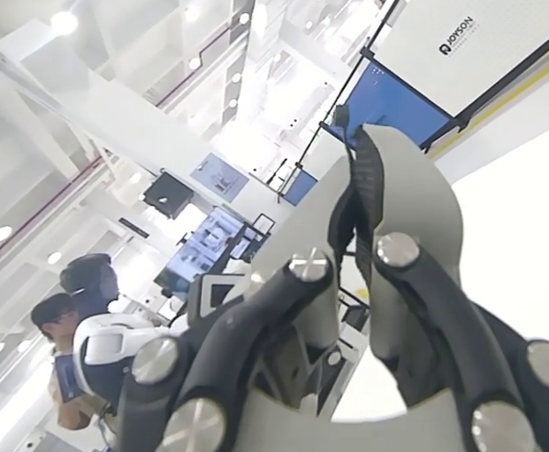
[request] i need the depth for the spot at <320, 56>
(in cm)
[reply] 618.3 centimetres
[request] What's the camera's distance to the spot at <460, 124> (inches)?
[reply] 112.3 inches
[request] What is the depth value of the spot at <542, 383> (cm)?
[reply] 6.3 centimetres
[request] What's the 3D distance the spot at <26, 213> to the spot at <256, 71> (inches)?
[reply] 149.2 inches
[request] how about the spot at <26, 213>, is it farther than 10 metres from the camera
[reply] No
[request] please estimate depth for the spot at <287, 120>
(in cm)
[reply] 647.1 centimetres
